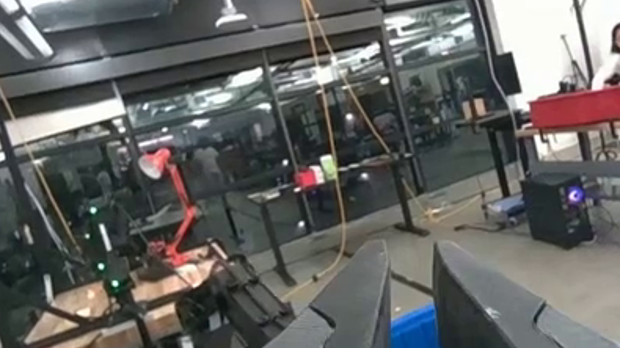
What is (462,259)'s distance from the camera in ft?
0.29

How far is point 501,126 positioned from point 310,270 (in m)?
2.20

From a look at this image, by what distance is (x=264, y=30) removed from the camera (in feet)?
17.80

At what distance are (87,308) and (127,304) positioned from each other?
0.25 metres

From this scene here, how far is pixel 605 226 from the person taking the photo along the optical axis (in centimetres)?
368.4

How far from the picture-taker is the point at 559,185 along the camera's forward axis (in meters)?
3.52

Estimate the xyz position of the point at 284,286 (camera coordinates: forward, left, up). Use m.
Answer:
(4.644, 0.211, -1.005)

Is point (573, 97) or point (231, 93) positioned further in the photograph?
point (231, 93)

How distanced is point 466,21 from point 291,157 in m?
2.58

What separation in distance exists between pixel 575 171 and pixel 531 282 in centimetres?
97.9

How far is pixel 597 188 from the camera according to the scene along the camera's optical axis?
3590 mm

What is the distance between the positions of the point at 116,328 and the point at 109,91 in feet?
12.67

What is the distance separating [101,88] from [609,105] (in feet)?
14.74

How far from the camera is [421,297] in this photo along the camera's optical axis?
353.8 cm

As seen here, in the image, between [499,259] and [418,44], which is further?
[418,44]

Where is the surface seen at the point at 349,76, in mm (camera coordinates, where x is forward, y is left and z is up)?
(5549, -440, 1067)

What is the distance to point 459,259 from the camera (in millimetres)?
90

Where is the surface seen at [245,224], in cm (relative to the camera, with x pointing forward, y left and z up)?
(534.8, 63.8, -52.1)

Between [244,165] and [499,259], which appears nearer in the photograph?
[499,259]

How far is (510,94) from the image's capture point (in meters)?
4.40

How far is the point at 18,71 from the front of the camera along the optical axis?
16.686 feet
